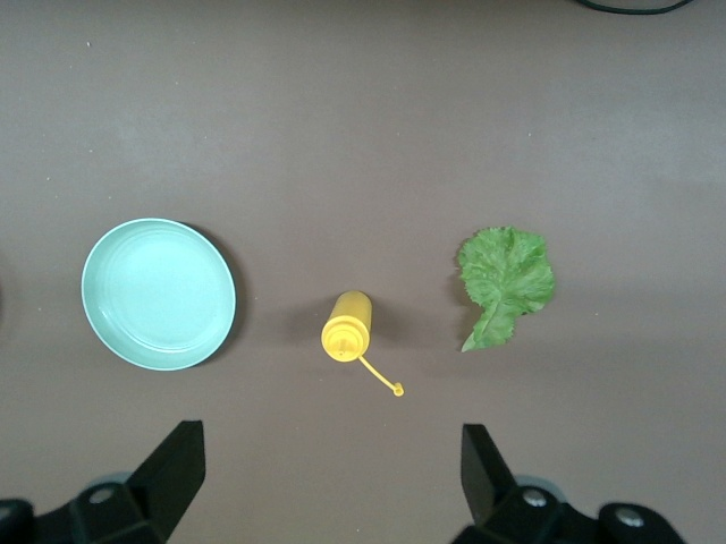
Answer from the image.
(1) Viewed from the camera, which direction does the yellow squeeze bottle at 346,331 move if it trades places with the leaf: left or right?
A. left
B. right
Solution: B.
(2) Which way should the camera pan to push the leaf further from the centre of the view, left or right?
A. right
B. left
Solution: B.
